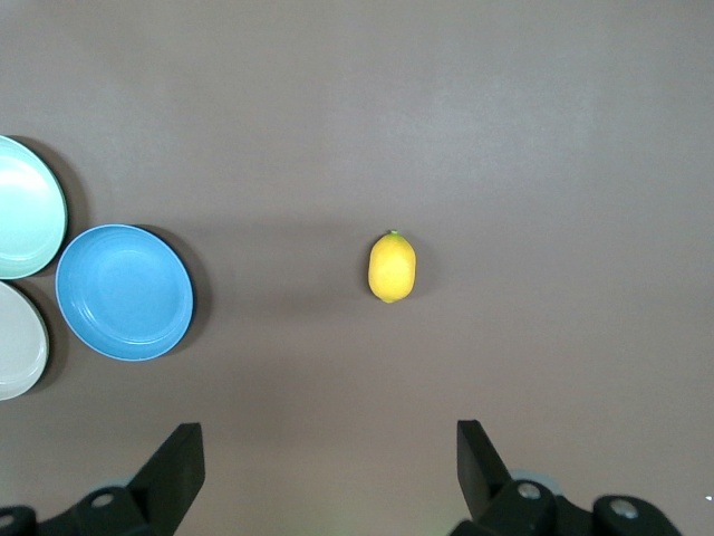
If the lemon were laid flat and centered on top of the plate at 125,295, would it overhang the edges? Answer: no
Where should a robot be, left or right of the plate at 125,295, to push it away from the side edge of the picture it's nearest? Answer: left
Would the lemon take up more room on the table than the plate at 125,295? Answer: no
